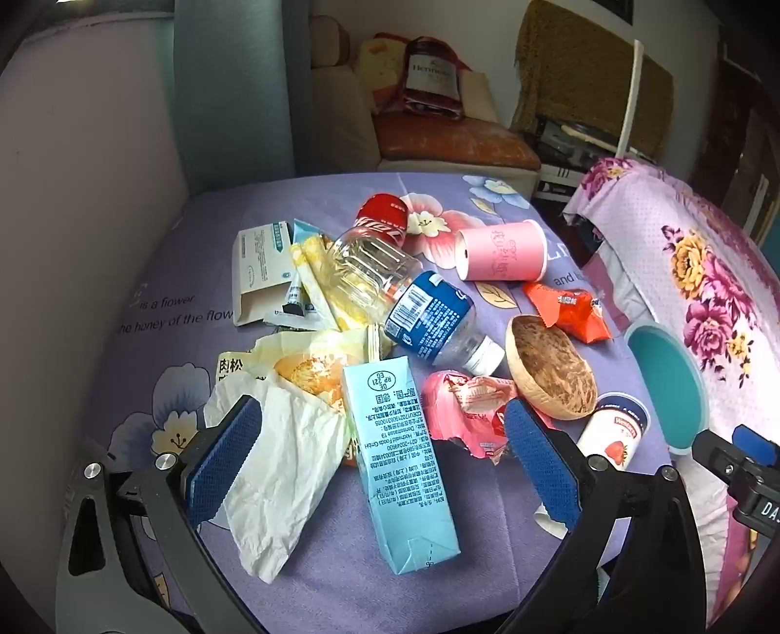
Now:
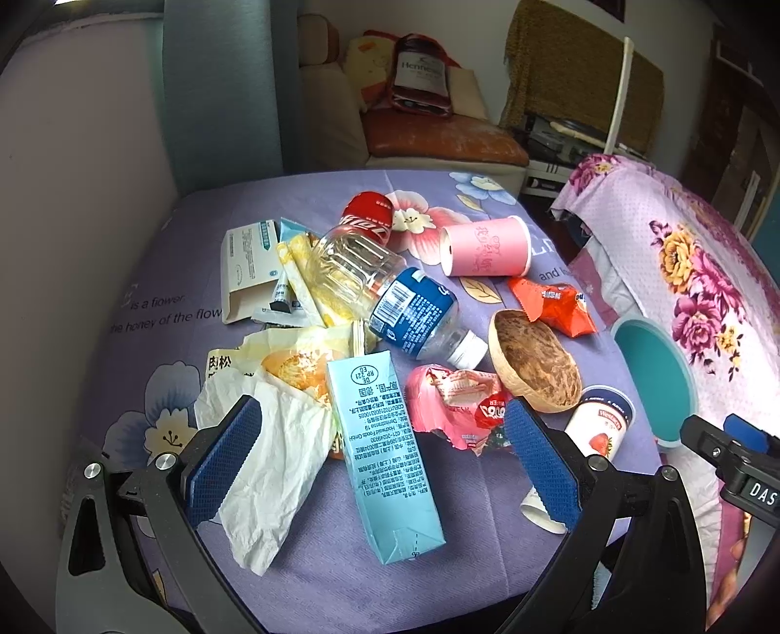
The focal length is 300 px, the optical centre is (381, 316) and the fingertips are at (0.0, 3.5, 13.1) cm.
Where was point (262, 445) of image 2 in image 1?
[273, 450]
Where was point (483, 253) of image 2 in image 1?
[499, 257]
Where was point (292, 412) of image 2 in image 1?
[305, 418]
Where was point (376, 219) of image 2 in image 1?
[390, 222]
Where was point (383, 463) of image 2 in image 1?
[399, 472]
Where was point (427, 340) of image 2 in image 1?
[443, 345]
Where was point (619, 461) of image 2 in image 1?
[631, 467]
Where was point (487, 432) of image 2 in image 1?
[505, 440]
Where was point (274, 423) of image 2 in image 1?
[286, 428]
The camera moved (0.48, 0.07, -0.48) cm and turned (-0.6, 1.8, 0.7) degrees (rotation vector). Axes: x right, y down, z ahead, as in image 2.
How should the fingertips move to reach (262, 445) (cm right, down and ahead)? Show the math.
In image 1: (273, 450)
Lens distortion: too large to triangulate
Depth by eye: about 16.8 cm
Right of the camera: about -7.6 cm
Down from the camera: about 8.2 cm
Offset = (right, down, depth) - fingertips = (-7.6, 8.2, 16.8) - (0.0, 3.5, 13.1) = (-7.6, 4.7, 3.7) cm
If I closed now, would that point be between the fingertips? no
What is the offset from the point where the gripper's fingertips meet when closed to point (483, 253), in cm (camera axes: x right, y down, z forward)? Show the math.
In image 1: (499, 257)
Lens distortion: small
Without the rotation = (499, 257) rotated by (0.6, -1.8, -0.7) degrees = (488, 253)
Disparity in x = 488 - 483 = 5 px, too small to triangulate
Depth by eye: about 28.1 cm
Right of the camera: about 10.1 cm
Down from the camera: about -6.3 cm
Offset = (right, down, depth) - fingertips = (10.1, -6.3, 28.1) - (0.0, 3.5, 13.1) = (10.1, -9.8, 15.0) cm
If I closed now, would that point be between the fingertips? no
